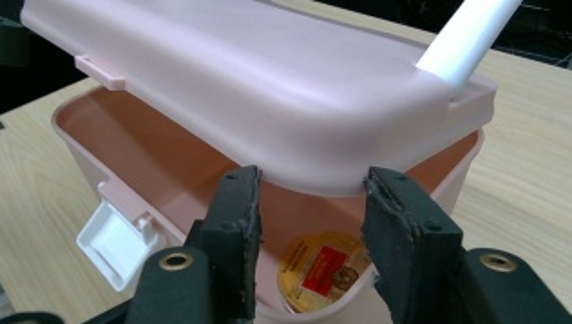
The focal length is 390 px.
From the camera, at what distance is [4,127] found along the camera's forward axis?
1.500 ft

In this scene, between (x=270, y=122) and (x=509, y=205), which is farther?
(x=509, y=205)

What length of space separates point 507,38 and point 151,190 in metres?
2.053

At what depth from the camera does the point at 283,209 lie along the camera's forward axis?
1.091 ft

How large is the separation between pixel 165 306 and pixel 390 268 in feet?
0.154

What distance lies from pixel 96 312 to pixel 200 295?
26.5 cm

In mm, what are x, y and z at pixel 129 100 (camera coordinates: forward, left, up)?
(278, 111, 44)

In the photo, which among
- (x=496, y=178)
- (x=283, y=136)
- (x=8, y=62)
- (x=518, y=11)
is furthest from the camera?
(x=518, y=11)

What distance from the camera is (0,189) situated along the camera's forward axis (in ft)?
1.242

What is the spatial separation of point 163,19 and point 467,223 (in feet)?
0.900

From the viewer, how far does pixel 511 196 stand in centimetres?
34.0

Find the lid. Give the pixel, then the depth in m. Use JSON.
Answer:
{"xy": [239, 66], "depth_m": 0.122}

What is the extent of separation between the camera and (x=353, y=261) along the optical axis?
0.867 feet

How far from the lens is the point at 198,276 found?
0.204 ft

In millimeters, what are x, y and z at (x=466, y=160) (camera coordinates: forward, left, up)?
(189, -86, 1)

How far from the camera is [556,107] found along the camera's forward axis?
16.99 inches

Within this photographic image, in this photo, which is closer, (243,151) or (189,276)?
(189,276)

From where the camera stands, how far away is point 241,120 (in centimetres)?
12.0
